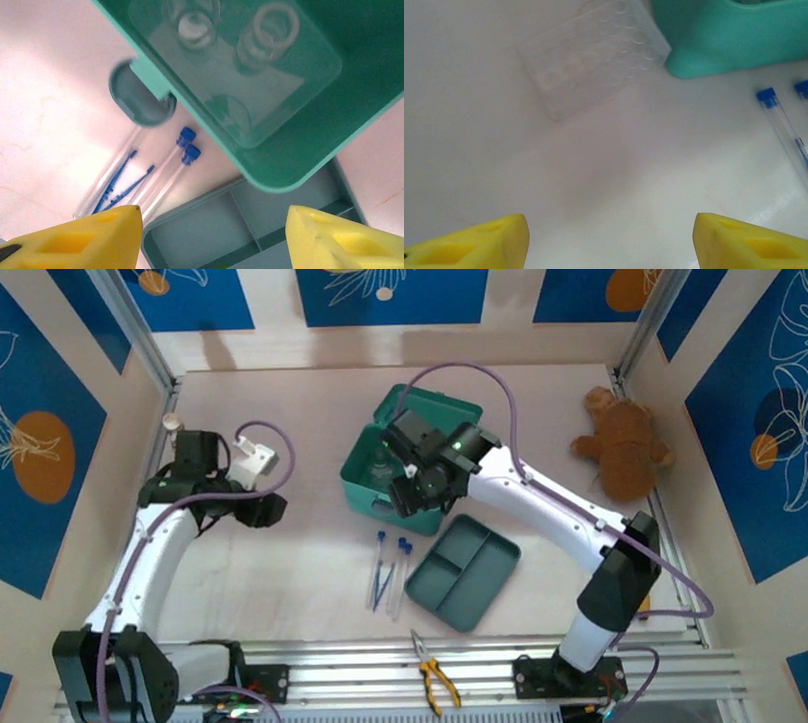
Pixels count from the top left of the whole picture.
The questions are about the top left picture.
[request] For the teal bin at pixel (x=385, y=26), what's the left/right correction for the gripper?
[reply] Roughly 13.1 cm to the right.
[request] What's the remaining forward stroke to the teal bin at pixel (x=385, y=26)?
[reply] Estimated 14.4 cm.
